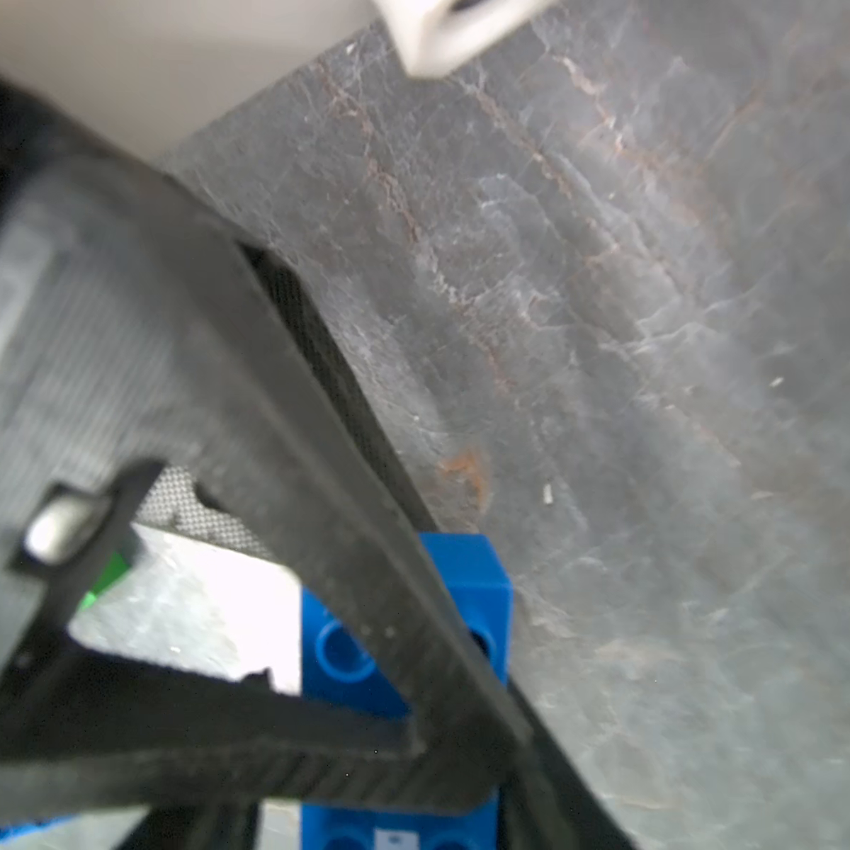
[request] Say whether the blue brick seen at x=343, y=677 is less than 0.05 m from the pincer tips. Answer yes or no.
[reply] yes
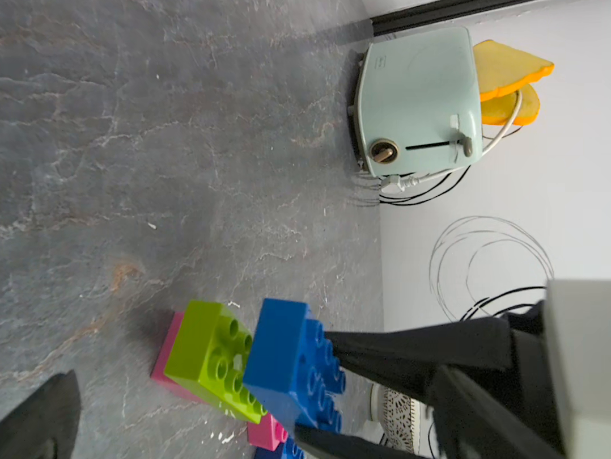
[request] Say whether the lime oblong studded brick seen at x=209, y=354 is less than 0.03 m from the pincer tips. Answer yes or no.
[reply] no
